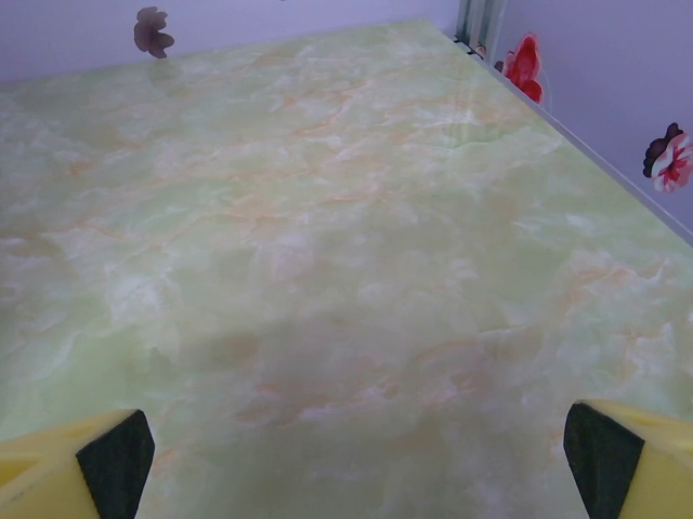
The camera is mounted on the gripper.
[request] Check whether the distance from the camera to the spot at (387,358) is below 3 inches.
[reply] No.
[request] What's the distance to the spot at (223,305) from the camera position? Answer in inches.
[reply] 7.9 inches.
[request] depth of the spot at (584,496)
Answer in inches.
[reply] 3.4 inches.
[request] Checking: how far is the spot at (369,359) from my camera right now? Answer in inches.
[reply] 7.1 inches.
